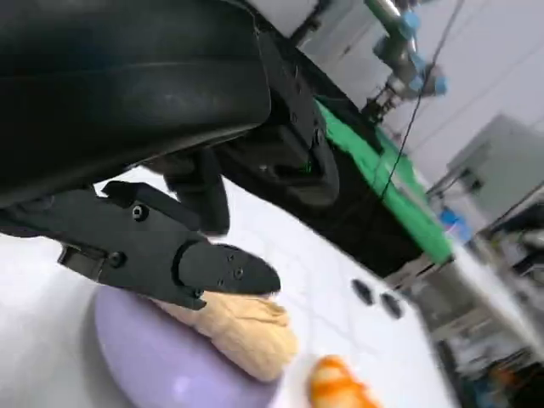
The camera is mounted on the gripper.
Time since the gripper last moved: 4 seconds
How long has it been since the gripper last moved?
4 seconds
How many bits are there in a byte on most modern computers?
Eight
What depth would a depth sensor at the camera report for the point at (86, 363)?
24.8 centimetres
distance from the plate @ (152, 371) to the spot @ (242, 327)?
8.1 centimetres
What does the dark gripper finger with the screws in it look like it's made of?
Black metal or hard plastic
Is the plate @ (152, 371) less than 18 centimetres out from the lens? Return a boolean.
false
What's the distance to the point at (194, 384) from the camera position?
28.6 centimetres
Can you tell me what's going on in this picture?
A black robot gripper hovers over a white table with a tan, bread-like item on a purple plate, an orange and white object nearby, and a blurry workspace with another robot arm in the background.
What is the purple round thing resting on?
A white table surface
